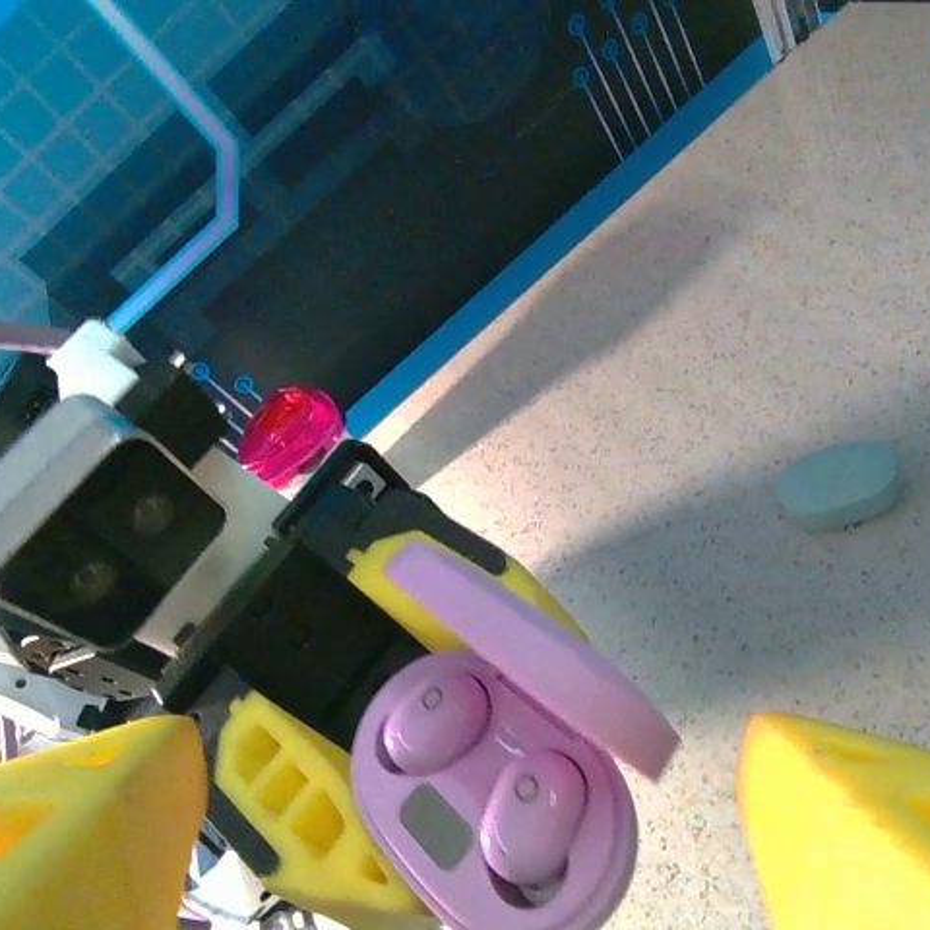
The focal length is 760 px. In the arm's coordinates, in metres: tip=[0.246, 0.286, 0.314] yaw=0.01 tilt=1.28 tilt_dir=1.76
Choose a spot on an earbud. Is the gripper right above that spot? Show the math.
Earbud: at (535, 808)
Spot straight below the gripper: (613, 853)
Gap right in the image: about -0.010 m
Gap up in the image: about 0.007 m
Image right, in the arm's axes = (cos(yaw), sin(yaw)) = (cos(0.01), sin(0.01)) = (1.000, 0.010)
Image up, in the arm's axes = (-sin(yaw), cos(yaw)) = (-0.010, 1.000)
Move = gap right * image right + gap up * image up = -0.010 * (1.000, 0.010) + 0.007 * (-0.010, 1.000) = (-0.010, 0.007) m
Goal = tip + move = (0.246, 0.286) + (-0.010, 0.007) = (0.236, 0.293) m
Length of the move = sqrt((-0.010)^2 + 0.007^2) = 0.012 m
Lined up (within 0.02 m)? 0.012 < 0.02, so yes
